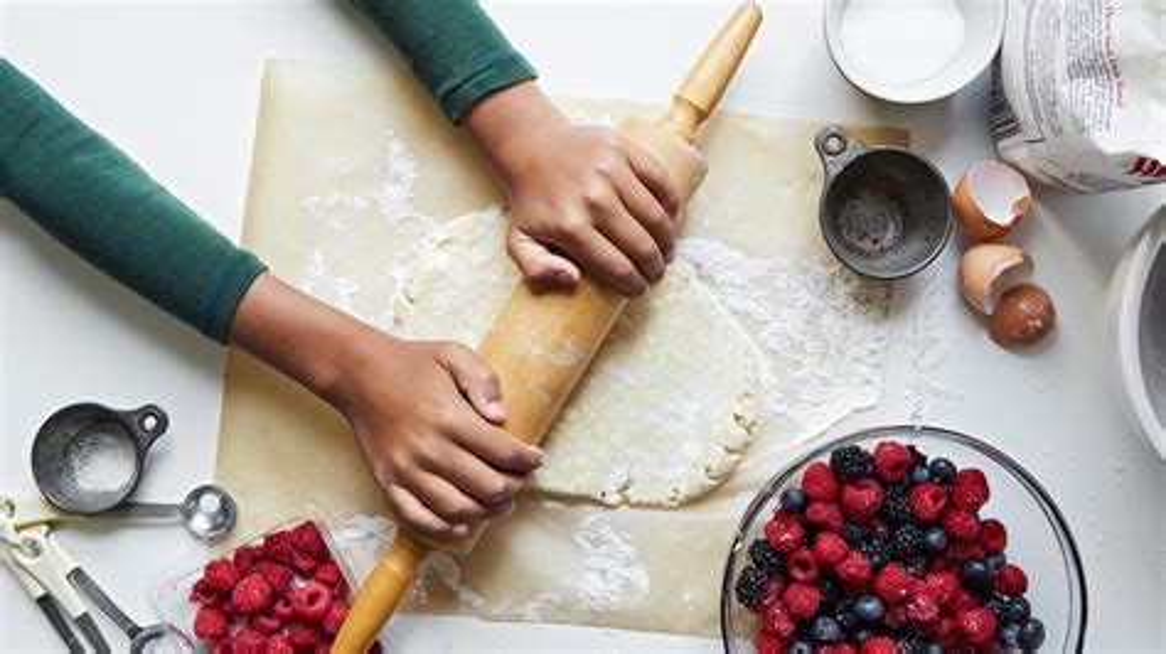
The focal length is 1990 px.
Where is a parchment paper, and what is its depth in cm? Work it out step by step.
Location: (360, 279)
Edge pixels: (261, 121), (719, 569)
Apparent size = √((719 − 261)² + (569 − 121)²) = 641 px
True size ≈ 37.3 cm
Distance from the camera = focal length × true size / apparent size = 1990 × 37.3 / 641 = 115.8 cm
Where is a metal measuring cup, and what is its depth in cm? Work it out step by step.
Location: (881, 207)
Edge pixels: (820, 131), (926, 266)
Apparent size = √((926 − 820)² + (266 − 131)²) = 172 px
True size ≈ 9.9 cm
Distance from the camera = focal length × true size / apparent size = 1990 × 9.9 / 172 = 114.5 cm
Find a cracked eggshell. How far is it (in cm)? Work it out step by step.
Location: (990, 200)
Edge pixels: (965, 234), (1014, 170)
Apparent size = √((1014 − 965)² + (234 − 170)²) = 81 px
True size ≈ 4.6 cm
Distance from the camera = focal length × true size / apparent size = 1990 × 4.6 / 81 = 113.0 cm
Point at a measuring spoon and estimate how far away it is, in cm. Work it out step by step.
Location: (190, 512)
Edge pixels: (94, 517), (237, 512)
Apparent size = √((237 − 94)² + (517 − 512)²) = 143 px
True size ≈ 8.2 cm
Distance from the camera = focal length × true size / apparent size = 1990 × 8.2 / 143 = 114.1 cm
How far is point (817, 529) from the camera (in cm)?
109.7
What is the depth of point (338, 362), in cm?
110.2
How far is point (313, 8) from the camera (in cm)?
117.1
